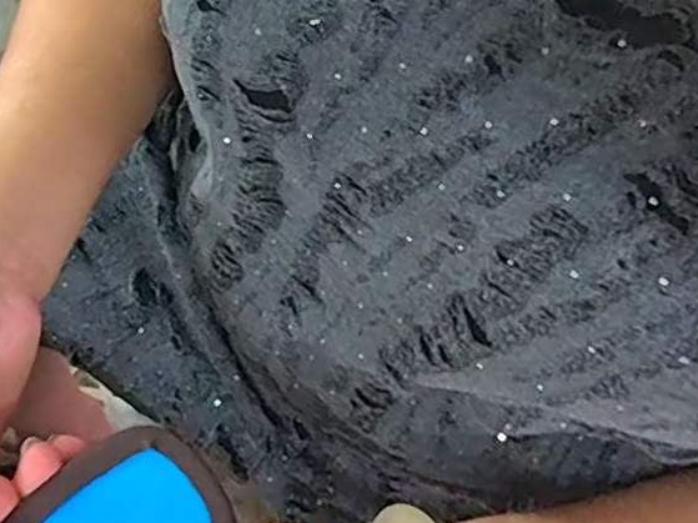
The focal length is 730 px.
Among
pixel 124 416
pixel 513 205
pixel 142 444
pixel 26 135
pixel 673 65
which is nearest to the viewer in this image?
pixel 673 65

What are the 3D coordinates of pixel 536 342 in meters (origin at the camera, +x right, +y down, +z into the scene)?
(0.049, 0.020, 0.214)

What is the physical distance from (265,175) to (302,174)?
17 millimetres

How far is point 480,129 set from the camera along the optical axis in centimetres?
20.6

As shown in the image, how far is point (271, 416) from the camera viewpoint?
0.409 metres

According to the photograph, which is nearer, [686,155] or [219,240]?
[686,155]

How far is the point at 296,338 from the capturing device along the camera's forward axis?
0.312m

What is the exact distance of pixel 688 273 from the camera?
0.182 m

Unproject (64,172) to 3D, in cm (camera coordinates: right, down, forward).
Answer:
(-12.1, -3.7, 29.3)

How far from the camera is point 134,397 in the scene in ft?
1.551

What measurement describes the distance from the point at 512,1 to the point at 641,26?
0.030 m

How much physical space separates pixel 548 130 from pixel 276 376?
0.634ft

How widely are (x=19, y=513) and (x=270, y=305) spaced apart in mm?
129

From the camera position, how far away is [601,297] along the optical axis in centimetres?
19.3

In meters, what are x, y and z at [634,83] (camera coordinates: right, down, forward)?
(0.066, -0.043, 0.176)

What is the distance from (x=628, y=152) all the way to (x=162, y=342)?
1.140 ft

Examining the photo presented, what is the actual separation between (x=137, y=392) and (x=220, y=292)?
0.521 ft

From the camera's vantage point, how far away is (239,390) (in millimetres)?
405

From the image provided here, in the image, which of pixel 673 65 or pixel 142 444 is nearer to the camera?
pixel 673 65

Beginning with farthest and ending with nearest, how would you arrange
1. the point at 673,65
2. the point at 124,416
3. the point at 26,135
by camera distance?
the point at 124,416 → the point at 26,135 → the point at 673,65

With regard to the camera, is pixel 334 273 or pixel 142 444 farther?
pixel 334 273

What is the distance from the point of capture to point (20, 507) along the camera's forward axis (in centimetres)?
22.5

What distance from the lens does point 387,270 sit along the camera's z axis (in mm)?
260
